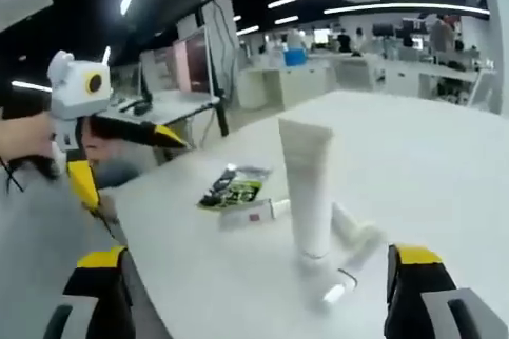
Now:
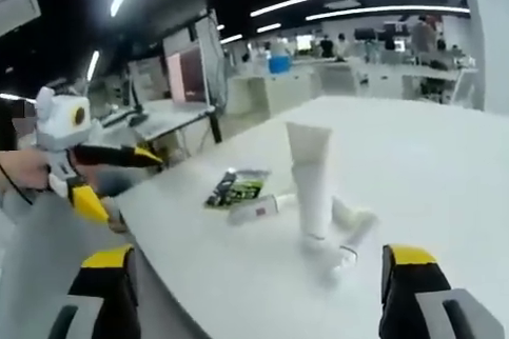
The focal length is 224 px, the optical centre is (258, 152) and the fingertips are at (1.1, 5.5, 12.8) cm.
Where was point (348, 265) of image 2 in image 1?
[346, 292]
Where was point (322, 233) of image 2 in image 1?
[319, 251]
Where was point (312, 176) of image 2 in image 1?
[308, 183]
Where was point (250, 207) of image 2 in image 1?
[243, 212]
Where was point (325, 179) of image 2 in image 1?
[322, 188]
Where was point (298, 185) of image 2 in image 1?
[291, 194]
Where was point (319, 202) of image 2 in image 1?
[316, 215]
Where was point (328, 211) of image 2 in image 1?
[326, 225]
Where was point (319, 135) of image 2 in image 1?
[317, 135]
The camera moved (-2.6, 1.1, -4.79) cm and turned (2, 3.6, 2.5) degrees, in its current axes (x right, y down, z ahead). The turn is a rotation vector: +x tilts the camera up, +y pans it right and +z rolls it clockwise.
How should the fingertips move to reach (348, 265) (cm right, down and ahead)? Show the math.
Match in image 1: (346, 292)
Lens distortion: too large to triangulate
Depth: about 26.1 cm
Right of the camera: about 12.3 cm
Down from the camera: about 15.5 cm
Offset = (right, down, depth) - fingertips = (12.3, 15.5, 26.1) - (1.1, 5.5, 12.8) = (11.2, 10.0, 13.3) cm
Would the fingertips close on that exact spot? no
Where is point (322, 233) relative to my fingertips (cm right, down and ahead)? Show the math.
Match in image 1: (319, 251)
Lens distortion: too large to triangulate
Depth: about 27.9 cm
Right of the camera: about 8.7 cm
Down from the camera: about 10.9 cm
Offset = (right, down, depth) - fingertips = (8.7, 10.9, 27.9) - (1.1, 5.5, 12.8) = (7.6, 5.4, 15.1) cm
Would the fingertips close on that exact spot? no
